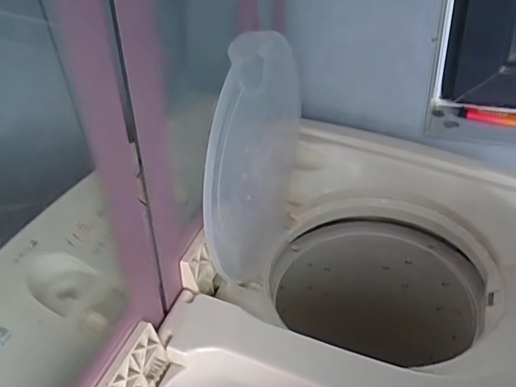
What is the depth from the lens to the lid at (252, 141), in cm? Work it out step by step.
Edge pixels: (270, 30), (231, 280)
Actual size parallel to the image plane ≈ 27.6 cm
Apparent size = √((270 - 231)² + (280 - 30)²) = 253 px
Focal length ≈ 520 px
Distance from the camera = focal length · actual size / apparent size = 520 · 27.6 / 253 = 56.7 cm
